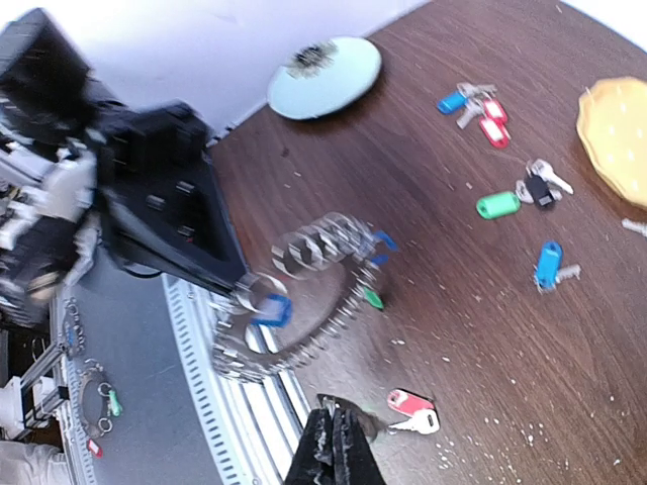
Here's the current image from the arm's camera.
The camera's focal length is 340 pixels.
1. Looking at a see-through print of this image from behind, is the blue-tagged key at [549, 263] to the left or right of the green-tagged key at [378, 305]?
left
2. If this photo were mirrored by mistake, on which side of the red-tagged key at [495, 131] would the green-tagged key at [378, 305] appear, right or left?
right
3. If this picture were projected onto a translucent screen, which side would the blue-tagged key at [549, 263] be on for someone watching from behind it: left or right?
left
